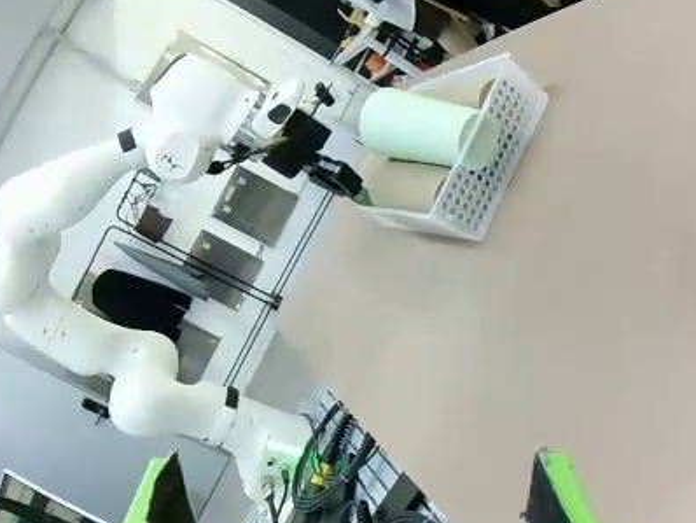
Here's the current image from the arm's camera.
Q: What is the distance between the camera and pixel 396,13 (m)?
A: About 2.52 m
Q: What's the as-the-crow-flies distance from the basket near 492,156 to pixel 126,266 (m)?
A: About 3.90 m
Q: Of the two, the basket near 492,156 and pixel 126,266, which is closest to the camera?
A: The basket near 492,156
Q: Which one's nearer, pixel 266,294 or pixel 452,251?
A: Pixel 452,251
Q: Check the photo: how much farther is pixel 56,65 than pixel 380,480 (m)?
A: About 3.20 m
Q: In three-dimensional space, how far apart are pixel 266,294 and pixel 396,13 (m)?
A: About 2.44 m
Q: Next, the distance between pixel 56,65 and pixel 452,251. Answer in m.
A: About 4.26 m
